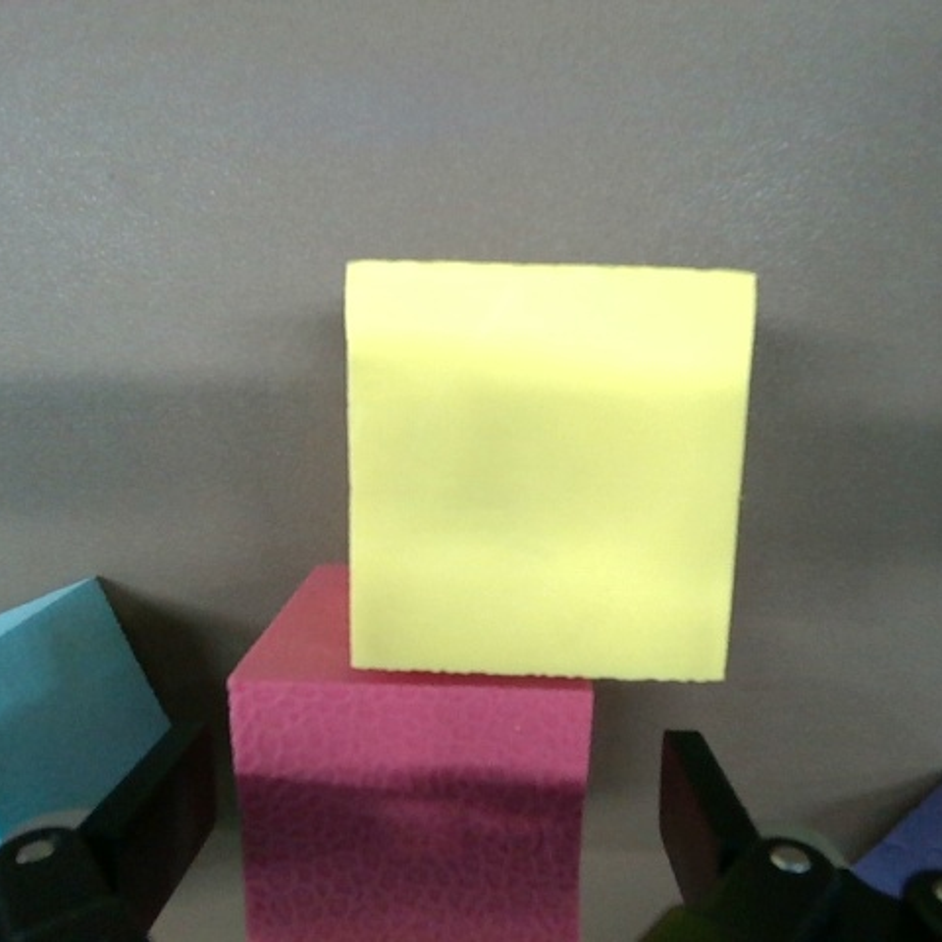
With respect to the gripper tips, the lateral displacement of the red block near <413, 803> is 2 mm left.
The planar move that aligns the end effector with the blue block near <2, 725> is 79 mm left and 19 mm up.
Aiming the tool tip at the yellow block near <548, 413> without moving forward requires 19 mm right and 76 mm up.
